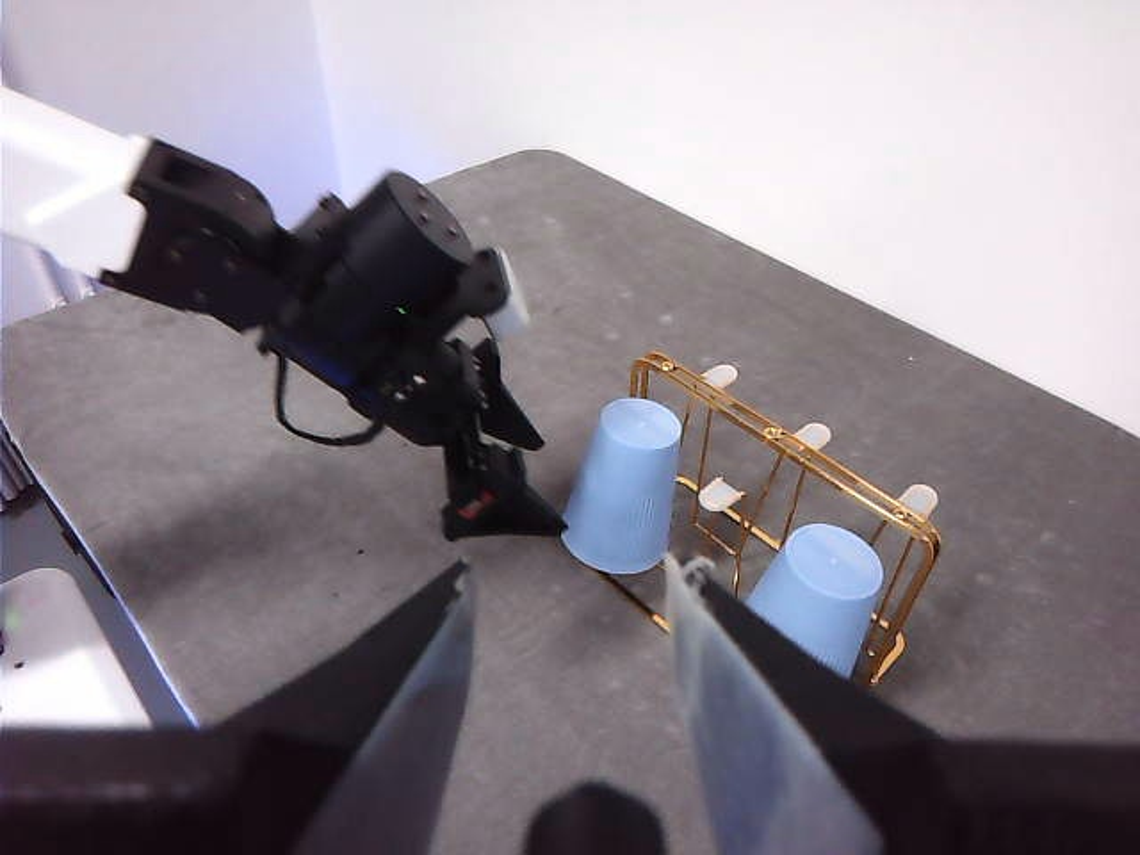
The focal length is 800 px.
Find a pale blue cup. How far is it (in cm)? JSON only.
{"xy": [618, 508], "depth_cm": 54.1}
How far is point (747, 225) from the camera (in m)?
0.99
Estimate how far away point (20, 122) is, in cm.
34.2
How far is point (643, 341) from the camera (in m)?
0.84
